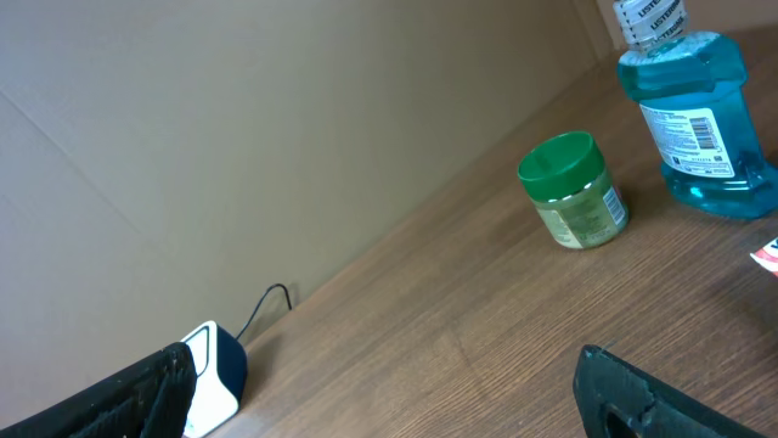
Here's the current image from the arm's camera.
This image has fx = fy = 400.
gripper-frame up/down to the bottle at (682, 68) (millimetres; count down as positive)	-55
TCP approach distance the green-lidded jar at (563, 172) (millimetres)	226
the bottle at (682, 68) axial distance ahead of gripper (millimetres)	184
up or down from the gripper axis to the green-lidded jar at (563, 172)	down
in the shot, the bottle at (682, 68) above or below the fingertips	above
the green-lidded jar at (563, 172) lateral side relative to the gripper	right
